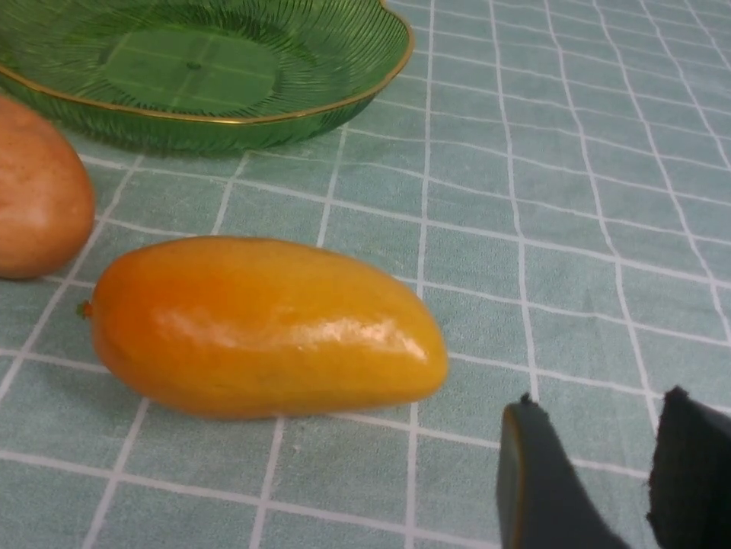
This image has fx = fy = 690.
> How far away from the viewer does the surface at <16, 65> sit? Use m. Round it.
0.37 m or so.
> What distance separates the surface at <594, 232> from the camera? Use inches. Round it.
Looks like 14 in.
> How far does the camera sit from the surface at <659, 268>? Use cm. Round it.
Estimated at 35 cm.
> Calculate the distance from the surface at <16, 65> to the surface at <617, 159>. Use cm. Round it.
It comes to 34 cm.
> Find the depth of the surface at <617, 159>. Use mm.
The depth is 414 mm.
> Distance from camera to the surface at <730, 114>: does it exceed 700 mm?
nope
